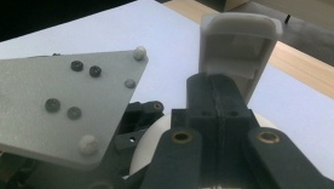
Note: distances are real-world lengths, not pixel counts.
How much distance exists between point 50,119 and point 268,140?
65mm

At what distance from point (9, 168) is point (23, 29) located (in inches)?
26.47

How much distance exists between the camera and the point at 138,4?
19.78 inches

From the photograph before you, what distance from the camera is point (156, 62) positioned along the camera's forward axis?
0.368 metres

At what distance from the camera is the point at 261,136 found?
0.071 meters

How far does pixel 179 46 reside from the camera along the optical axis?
15.58 inches

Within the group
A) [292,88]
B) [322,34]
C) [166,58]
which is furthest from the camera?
[322,34]

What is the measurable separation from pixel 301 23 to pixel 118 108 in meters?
2.042

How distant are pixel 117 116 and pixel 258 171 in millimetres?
51

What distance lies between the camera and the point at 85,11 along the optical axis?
0.771m

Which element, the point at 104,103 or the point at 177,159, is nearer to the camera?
the point at 177,159

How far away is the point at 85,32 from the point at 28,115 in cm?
37.3

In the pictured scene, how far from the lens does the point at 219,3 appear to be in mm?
1265

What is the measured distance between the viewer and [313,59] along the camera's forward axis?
0.404 meters

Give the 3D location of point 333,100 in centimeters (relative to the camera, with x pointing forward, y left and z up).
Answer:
(30.8, -20.3, -0.7)

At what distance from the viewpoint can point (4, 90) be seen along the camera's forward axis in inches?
3.38

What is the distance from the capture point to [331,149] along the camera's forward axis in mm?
258

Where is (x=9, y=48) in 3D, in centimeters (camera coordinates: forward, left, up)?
(39.7, 23.1, 6.9)

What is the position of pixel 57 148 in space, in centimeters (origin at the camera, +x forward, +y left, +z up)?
(7.8, 3.1, -1.5)

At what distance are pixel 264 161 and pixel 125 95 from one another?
0.058 meters

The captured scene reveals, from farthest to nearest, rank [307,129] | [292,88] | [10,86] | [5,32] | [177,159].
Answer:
[5,32]
[292,88]
[307,129]
[10,86]
[177,159]

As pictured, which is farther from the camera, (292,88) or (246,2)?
(246,2)

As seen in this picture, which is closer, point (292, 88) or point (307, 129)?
point (307, 129)
